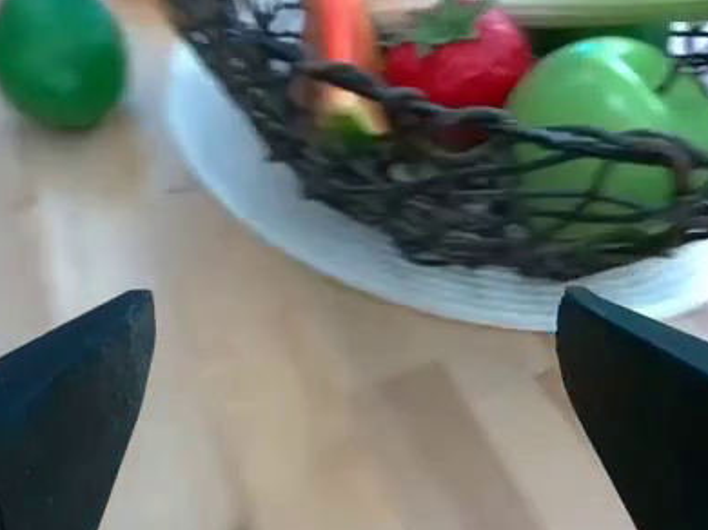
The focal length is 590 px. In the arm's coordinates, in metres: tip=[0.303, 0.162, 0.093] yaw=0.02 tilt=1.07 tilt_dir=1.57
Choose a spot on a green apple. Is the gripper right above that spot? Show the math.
Green apple: at (594, 86)
Where the gripper would land: (334, 507)
Error right in the picture ≈ 0.093 m
Error up in the picture ≈ 0.122 m
Picture right, in the arm's axes = (cos(yaw), sin(yaw)) = (cos(0.02), sin(0.02)) = (1.000, 0.020)
Picture up, in the arm's axes = (-sin(yaw), cos(yaw)) = (-0.020, 1.000)
Move = error right × picture right + error up × picture up = 0.093 × (1.000, 0.020) + 0.122 × (-0.020, 1.000) = (0.091, 0.124) m
Target = tip + move = (0.303, 0.162) + (0.091, 0.124) = (0.394, 0.286) m
Distance to move = √(0.091² + 0.124²) = 0.154 m
Lined up (within 0.02 m)? 0.154 ≥ 0.02, so no
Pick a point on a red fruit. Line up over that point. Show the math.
Red fruit: at (462, 58)
Where the gripper would land: (334, 507)
Error right in the picture ≈ 0.054 m
Error up in the picture ≈ 0.158 m
Picture right, in the arm's axes = (cos(yaw), sin(yaw)) = (cos(0.02), sin(0.02)) = (1.000, 0.020)
Picture up, in the arm's axes = (-sin(yaw), cos(yaw)) = (-0.020, 1.000)
Move = error right × picture right + error up × picture up = 0.054 × (1.000, 0.020) + 0.158 × (-0.020, 1.000) = (0.051, 0.159) m
Target = tip + move = (0.303, 0.162) + (0.051, 0.159) = (0.354, 0.321) m
Distance to move = √(0.051² + 0.159²) = 0.167 m
Lined up before moving (within 0.02 m)? 0.167 ≥ 0.02, so no
